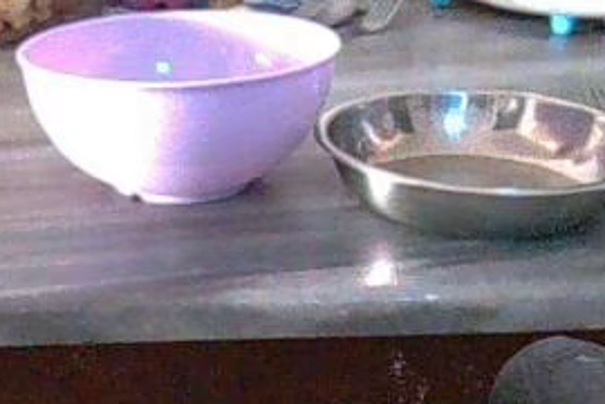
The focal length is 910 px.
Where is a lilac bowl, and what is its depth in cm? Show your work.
Location: (175, 104)
Endpoints: (32, 107), (321, 107)
Apparent size = 321 - 32 = 289 px
Real size: about 11.8 cm
Depth = focal length * real size / apparent size = 910 * 11.8 / 289 = 37.2 cm
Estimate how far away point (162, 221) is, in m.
0.381
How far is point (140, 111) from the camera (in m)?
0.341
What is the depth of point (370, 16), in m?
0.709
